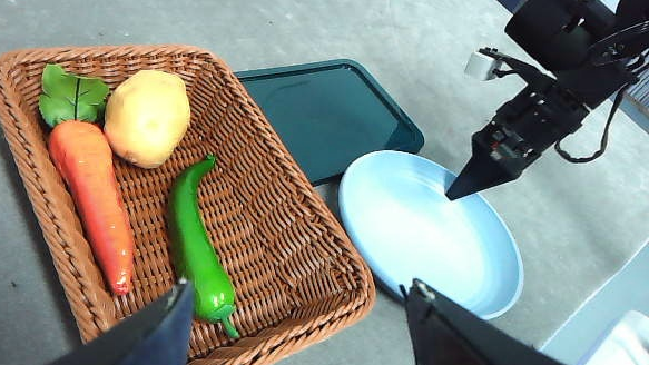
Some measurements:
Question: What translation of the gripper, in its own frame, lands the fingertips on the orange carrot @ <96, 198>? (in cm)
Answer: left 14.1 centimeters, down 5.2 centimeters and forward 21.1 centimeters

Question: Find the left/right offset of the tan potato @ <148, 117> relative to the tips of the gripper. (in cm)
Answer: left 11.5 centimeters

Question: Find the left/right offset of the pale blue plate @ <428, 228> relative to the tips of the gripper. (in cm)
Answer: right 13.2 centimeters

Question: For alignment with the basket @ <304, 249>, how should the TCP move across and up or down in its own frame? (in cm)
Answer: right 0.3 centimeters and down 10.8 centimeters

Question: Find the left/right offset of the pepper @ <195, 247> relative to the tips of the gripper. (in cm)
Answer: left 7.4 centimeters

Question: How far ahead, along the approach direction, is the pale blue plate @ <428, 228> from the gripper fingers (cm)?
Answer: 36.4 centimeters

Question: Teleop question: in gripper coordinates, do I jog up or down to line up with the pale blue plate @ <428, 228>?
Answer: down

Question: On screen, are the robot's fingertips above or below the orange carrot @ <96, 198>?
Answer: below

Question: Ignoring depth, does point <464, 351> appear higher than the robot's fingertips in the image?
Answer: no

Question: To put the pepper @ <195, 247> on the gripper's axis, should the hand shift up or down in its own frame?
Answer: down

